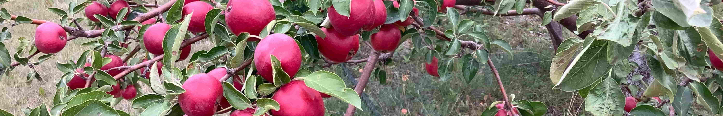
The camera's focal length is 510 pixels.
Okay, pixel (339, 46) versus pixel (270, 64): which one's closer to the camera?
pixel (270, 64)
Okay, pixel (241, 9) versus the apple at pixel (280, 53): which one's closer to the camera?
the apple at pixel (280, 53)
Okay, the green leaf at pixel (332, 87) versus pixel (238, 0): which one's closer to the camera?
the green leaf at pixel (332, 87)
